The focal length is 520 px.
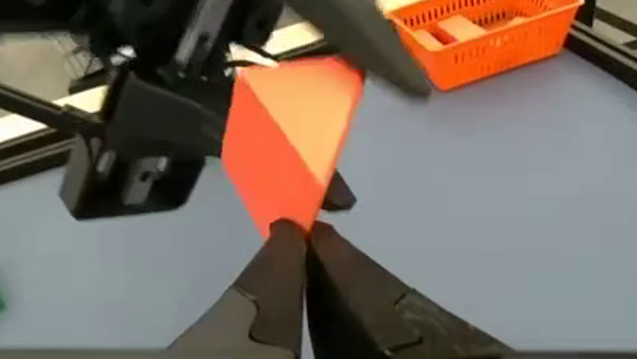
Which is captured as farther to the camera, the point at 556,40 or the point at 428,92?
the point at 556,40

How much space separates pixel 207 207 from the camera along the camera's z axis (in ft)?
1.507

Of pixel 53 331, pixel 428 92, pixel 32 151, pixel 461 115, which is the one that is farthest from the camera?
pixel 32 151

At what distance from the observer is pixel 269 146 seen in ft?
0.387

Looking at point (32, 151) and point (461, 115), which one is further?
point (32, 151)

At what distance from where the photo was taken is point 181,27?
0.573 feet

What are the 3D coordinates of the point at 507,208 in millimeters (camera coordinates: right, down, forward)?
(136, 21, 398)

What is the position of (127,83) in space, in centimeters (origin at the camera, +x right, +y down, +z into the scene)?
(-6.2, -3.1, 16.0)

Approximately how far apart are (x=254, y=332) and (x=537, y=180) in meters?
0.391

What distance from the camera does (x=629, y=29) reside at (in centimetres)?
212.6

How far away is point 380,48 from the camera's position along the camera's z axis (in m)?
0.134

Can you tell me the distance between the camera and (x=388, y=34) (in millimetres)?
142

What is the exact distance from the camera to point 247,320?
2.54 inches

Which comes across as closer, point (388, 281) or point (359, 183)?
point (388, 281)

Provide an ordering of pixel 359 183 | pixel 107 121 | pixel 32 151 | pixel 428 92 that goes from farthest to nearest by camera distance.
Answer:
pixel 32 151, pixel 359 183, pixel 107 121, pixel 428 92

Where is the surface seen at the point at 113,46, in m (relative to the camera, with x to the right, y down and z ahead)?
(-0.073, -0.047, 0.173)

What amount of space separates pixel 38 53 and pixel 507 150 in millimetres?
3428

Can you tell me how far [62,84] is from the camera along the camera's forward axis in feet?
8.728

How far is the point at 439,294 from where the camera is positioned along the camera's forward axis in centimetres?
35.2

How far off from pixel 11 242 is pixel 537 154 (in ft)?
1.577

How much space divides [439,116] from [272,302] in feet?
1.475

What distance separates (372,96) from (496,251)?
230 millimetres

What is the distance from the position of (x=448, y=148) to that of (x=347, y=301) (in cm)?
40.5
